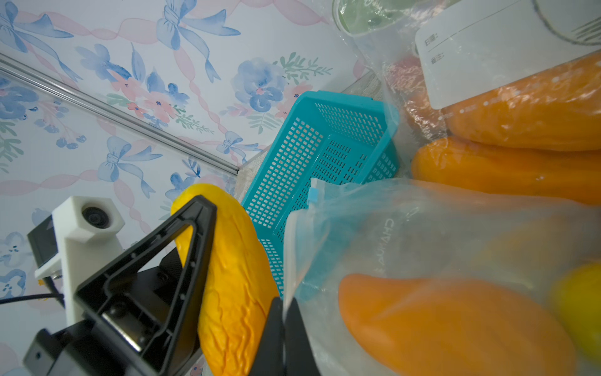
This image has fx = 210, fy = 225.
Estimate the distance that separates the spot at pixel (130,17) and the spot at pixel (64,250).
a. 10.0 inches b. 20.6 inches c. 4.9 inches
b

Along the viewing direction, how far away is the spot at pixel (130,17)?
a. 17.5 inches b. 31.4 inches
a

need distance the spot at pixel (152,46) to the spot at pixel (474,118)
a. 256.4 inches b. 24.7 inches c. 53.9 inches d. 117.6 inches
b

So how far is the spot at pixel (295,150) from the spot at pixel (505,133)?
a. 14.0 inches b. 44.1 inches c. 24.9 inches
a

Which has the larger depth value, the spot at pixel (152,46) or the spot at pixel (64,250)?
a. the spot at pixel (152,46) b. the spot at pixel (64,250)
a

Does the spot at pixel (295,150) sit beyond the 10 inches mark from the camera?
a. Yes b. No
a

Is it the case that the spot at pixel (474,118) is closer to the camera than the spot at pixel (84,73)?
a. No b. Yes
b

